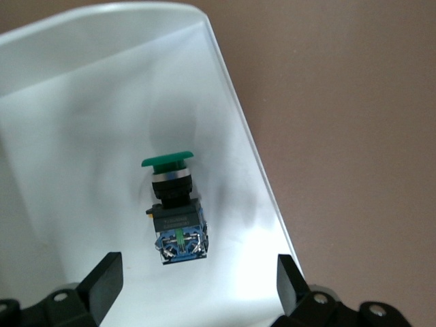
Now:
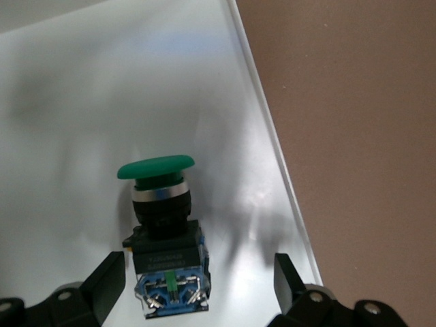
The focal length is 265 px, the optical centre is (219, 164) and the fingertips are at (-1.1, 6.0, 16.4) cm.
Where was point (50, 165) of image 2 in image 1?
[90, 163]
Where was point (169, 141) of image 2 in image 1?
[175, 142]
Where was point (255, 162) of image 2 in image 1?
[238, 155]
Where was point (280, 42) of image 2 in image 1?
[259, 66]
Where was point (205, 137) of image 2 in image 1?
[201, 139]
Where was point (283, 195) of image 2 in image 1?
[259, 179]
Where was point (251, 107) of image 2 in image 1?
[233, 117]
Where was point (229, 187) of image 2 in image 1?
[220, 173]
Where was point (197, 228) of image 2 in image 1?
[197, 201]
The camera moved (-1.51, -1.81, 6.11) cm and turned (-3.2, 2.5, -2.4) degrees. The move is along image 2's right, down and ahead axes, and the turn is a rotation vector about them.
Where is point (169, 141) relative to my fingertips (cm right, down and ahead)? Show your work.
Same point in image 1: (175, 142)
Lens distortion: small
With the camera's turn undone = (175, 142) rotated by (3.2, -2.5, 2.4) degrees = (164, 125)
Disparity in y = 125 − 141 = -16 px
Pixels from centre = 125 − 164 = -39 px
Depth = (focal length × move down − pixels from centre × move ahead) / disparity = (265 × (-1.81) − (-39) × 6.11) / (-16) = (-479.65 − (-238.29)) / (-16) = -241.36 / (-16) = 15.1 cm
Right of the camera = (x − centre x) × depth / focal length = (169 − 219) × 15.1 / 265 = -2.8 cm
Down from the camera = (y − centre y) × depth / focal length = (141 − 164) × 15.1 / 265 = -1.3 cm
Offset = (right, down, depth) − fingertips = (-2.8, -1.3, 15.1) − (-1.1, 6.0, 16.4) = (-1.7, -7.3, -1.3) cm
Between the fingers? no
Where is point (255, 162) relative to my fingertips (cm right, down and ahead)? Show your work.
Same point in image 1: (238, 155)
Lens distortion: small
With the camera's turn undone = (238, 155) rotated by (3.2, -2.5, 2.4) degrees = (227, 141)
Disparity in x = 227 − 255 = -28 px
Pixels from centre = 227 − 219 = 8 px
Depth = (focal length × move right − pixels from centre × move ahead) / disparity = (265 × (-1.51) − 8 × 6.11) / (-28) = (-400.15 − 48.88) / (-28) = -449.03 / (-28) = 16.0 cm
Right of the camera = (x − centre x) × depth / focal length = (255 − 219) × 16.0 / 265 = 2.2 cm
Down from the camera = (y − centre y) × depth / focal length = (162 − 164) × 16.0 / 265 = -0.1 cm
Offset = (right, down, depth) − fingertips = (2.2, -0.1, 16.0) − (-1.1, 6.0, 16.4) = (3.3, -6.1, -0.4) cm
Between the fingers? no
